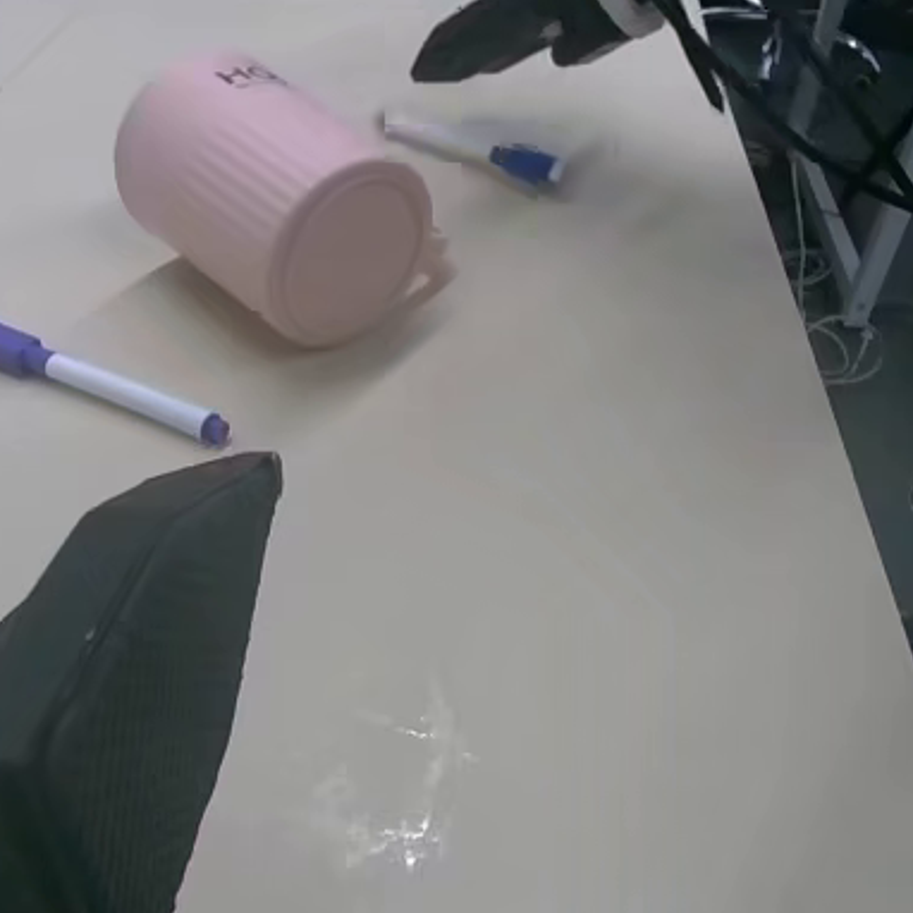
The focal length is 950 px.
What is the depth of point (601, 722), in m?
0.247
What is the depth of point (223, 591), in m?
0.085
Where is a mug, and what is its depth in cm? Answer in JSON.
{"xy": [264, 204], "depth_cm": 29.9}
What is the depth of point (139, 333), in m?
0.354
